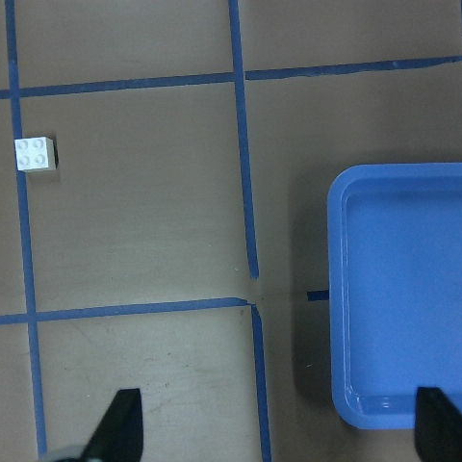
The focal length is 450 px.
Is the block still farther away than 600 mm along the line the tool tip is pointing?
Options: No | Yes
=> No
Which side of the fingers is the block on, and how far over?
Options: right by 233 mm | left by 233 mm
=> left by 233 mm
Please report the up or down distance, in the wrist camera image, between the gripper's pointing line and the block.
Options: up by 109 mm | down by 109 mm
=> up by 109 mm
